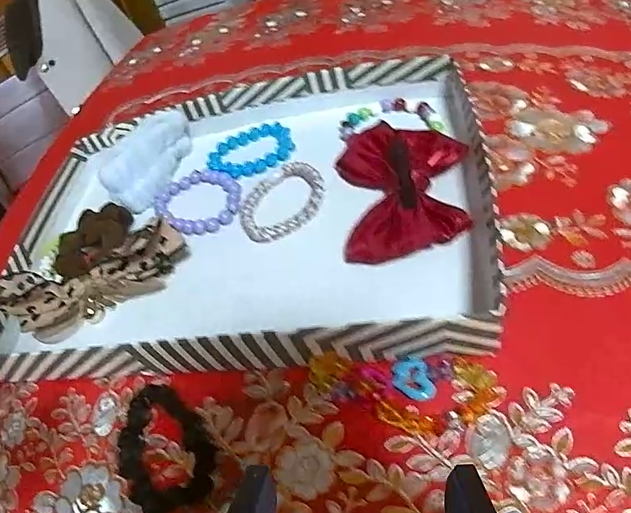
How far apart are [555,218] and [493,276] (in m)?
0.079

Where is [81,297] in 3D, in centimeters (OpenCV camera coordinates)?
(-15.4, 2.1, 30.1)

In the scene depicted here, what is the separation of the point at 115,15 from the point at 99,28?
6.0cm

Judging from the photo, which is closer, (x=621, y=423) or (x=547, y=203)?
(x=621, y=423)

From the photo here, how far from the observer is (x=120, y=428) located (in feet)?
0.807

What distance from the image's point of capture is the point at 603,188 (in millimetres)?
267

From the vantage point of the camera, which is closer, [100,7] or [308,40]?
[308,40]

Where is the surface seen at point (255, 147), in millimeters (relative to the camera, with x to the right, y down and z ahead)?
(-46, -84, 371)

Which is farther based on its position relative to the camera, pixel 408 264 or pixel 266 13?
pixel 266 13

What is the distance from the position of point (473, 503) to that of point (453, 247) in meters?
0.185

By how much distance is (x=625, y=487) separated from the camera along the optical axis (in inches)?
6.29

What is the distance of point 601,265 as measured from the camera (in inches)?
9.17

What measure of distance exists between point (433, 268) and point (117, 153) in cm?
23.9

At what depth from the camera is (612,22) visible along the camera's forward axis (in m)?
0.412

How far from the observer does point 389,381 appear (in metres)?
0.218

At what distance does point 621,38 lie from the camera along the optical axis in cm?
38.8

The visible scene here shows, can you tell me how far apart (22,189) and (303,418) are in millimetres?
443

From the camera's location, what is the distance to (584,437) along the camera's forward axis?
17.9cm

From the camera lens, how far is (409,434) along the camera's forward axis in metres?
0.203

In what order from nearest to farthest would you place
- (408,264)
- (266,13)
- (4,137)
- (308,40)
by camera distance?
(408,264) < (308,40) < (266,13) < (4,137)

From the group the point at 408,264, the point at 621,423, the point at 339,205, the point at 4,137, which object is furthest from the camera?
the point at 4,137

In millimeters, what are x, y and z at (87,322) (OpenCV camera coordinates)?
(-152, 38, 304)

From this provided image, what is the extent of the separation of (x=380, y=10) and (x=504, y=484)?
50.4cm
